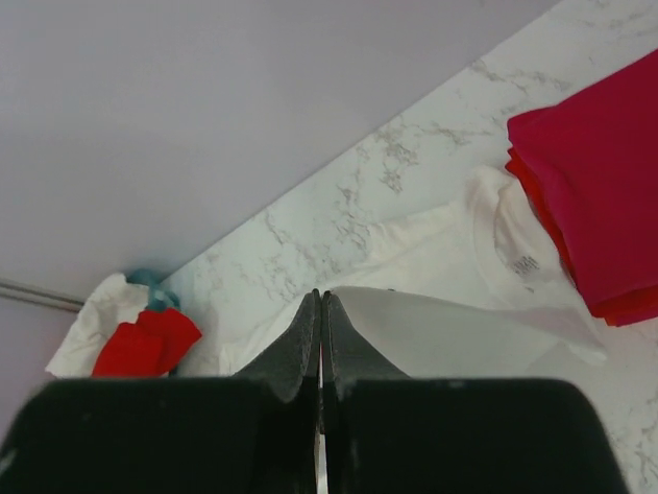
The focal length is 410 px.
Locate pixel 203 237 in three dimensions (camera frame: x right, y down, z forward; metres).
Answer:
(-0.252, -0.019, 0.818)

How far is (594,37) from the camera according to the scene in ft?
1.59

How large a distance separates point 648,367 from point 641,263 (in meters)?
0.11

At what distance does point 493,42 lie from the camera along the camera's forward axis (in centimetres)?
56.4

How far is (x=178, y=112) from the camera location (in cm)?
56.8

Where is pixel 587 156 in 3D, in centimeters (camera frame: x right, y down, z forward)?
(22.7, -8.0, 35.4)

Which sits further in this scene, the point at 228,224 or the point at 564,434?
the point at 228,224

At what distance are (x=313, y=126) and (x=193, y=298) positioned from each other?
42.2 centimetres

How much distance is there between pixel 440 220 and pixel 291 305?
261 millimetres

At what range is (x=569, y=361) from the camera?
382mm

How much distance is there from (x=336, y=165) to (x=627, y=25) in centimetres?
41.5

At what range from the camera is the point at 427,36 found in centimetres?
53.9

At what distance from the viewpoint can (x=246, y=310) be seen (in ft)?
2.29

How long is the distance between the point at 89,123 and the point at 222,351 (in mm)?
401

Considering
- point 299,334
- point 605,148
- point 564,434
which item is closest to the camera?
point 564,434

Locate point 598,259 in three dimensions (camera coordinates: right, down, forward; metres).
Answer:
(0.209, 0.010, 0.314)

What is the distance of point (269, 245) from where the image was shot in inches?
28.44

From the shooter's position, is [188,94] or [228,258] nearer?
[188,94]

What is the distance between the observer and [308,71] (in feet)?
1.81

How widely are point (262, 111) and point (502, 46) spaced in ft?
1.15

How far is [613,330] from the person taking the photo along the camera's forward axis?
37.1 centimetres

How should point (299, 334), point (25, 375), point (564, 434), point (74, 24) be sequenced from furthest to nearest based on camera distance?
point (25, 375) → point (74, 24) → point (299, 334) → point (564, 434)

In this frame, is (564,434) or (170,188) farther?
(170,188)
